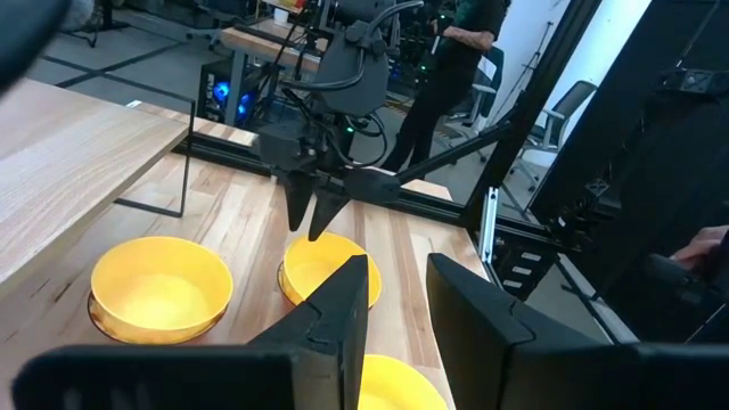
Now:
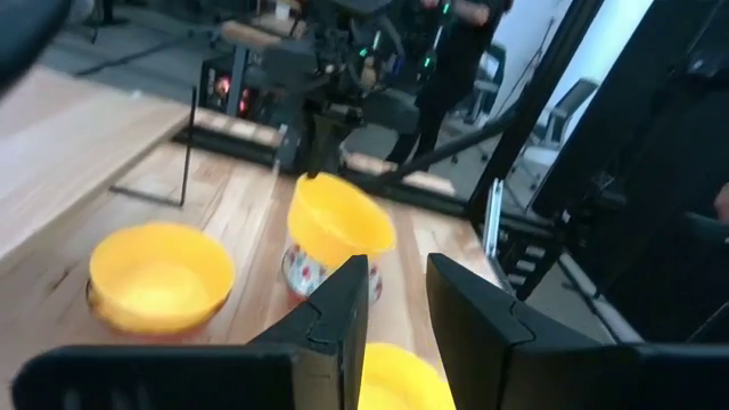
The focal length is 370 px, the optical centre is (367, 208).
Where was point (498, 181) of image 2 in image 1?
[493, 189]
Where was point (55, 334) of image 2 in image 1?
[57, 346]
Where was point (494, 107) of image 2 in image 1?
[493, 110]
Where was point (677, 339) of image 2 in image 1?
[675, 341]
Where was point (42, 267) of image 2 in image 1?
[44, 279]
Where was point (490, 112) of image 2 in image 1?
[488, 115]
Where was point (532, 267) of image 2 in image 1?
[528, 272]
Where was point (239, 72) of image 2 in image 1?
[238, 77]
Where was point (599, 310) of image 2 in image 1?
[597, 311]
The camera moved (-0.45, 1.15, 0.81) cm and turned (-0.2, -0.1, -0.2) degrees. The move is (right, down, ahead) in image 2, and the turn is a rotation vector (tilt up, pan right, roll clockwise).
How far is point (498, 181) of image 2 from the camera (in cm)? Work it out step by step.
Same point in image 1: (493, 189)
Lens distortion: small
With the camera's turn undone = (493, 189) rotated by (0.2, 0.1, 0.2) degrees = (494, 188)
Disparity in y = 188 - 181 = 7 px, too small to triangulate
Estimated depth ~ 74.4 cm
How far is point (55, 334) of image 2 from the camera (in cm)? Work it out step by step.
Same point in image 1: (57, 346)
Lens distortion: small
With the camera's turn undone = (57, 346) rotated by (0.2, 0.1, 0.2) degrees = (58, 343)
Disparity in y = 343 - 334 = 9 px, too small to triangulate
Estimated depth ~ 32.9 cm
